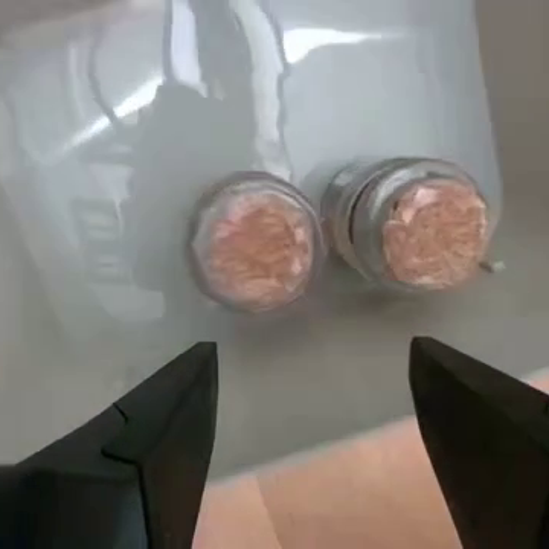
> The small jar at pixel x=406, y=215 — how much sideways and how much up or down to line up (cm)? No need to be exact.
right by 3cm, up by 2cm
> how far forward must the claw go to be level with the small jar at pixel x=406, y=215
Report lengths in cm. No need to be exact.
3cm
